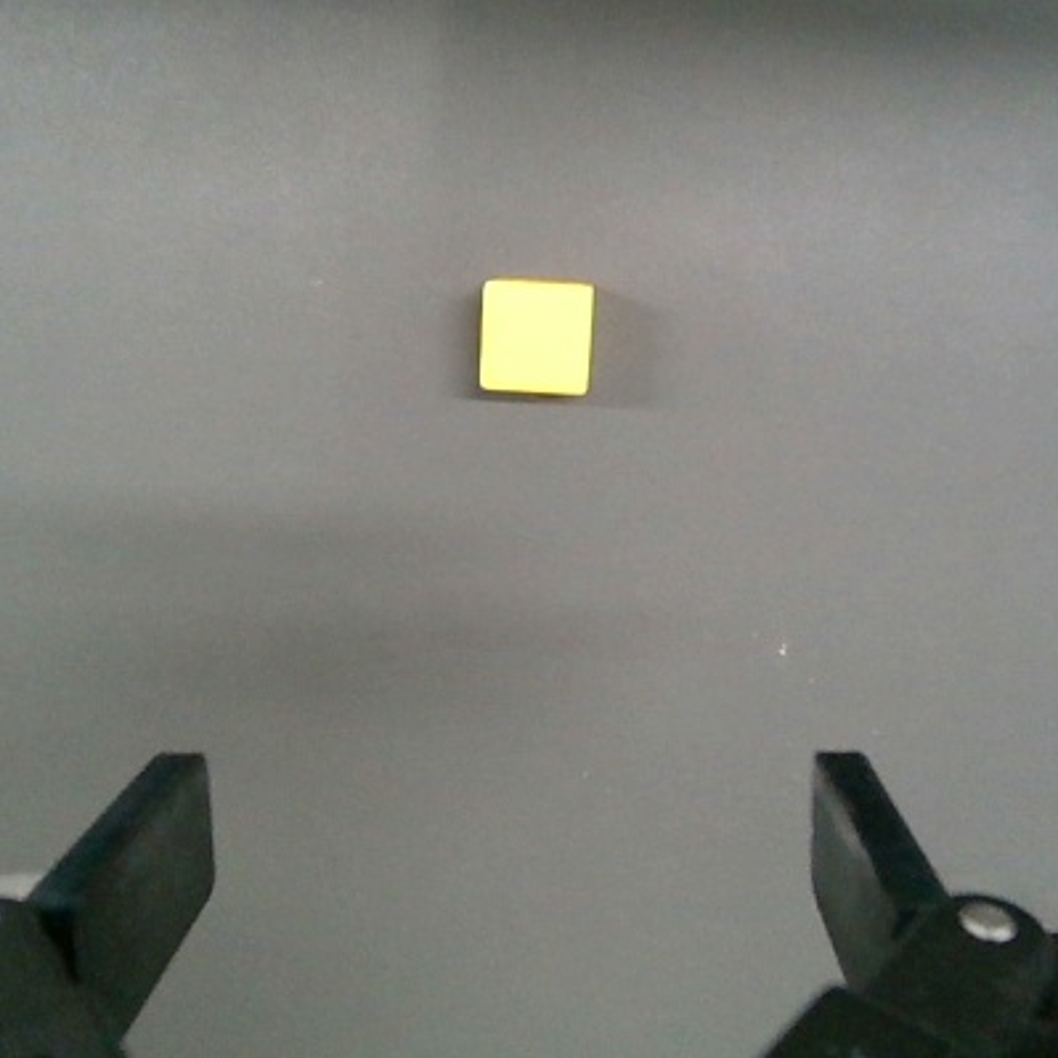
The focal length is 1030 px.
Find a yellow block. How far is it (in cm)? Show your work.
Pixel: (536, 322)
Edges: (533, 393), (539, 282)
Size in pixels = √((539 − 533)² + (393 − 282)²) = 111 px
Real size ≈ 5.2 cm
Depth = focal length × real size / size in pixels = 1030 × 5.2 / 111 = 48.3 cm
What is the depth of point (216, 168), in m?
0.519
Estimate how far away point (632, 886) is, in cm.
57.0
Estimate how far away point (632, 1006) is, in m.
0.581
